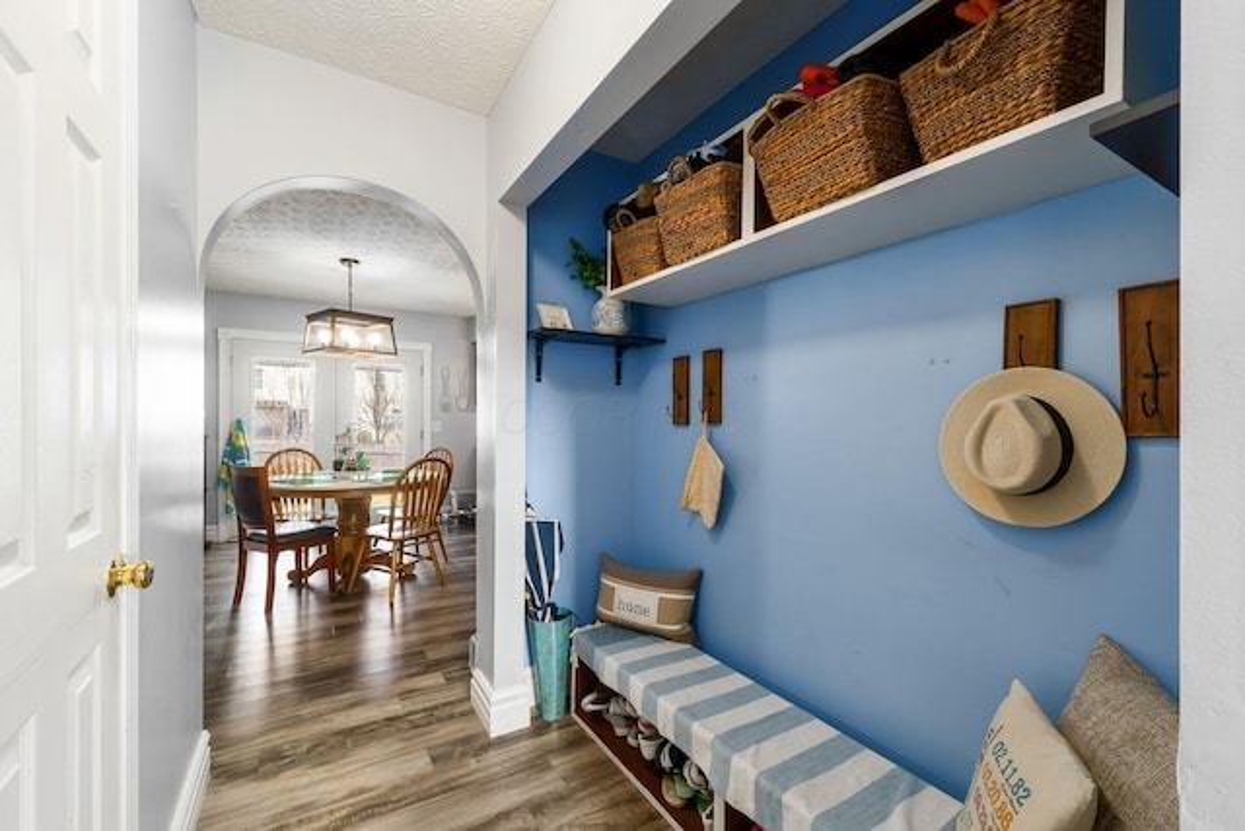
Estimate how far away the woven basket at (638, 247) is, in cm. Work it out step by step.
Endpoints: (624, 208), (624, 286)
True span: about 28.6 cm
Apparent span = 286 - 208 = 78 px
Focal length: about 540 px
Depth = focal length * true span / apparent span = 540 * 28.6 / 78 = 198.0 cm
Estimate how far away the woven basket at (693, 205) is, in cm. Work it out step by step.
Endpoints: (679, 156), (679, 265)
True span: about 33.1 cm
Apparent span = 265 - 156 = 109 px
Depth = focal length * true span / apparent span = 540 * 33.1 / 109 = 164.0 cm
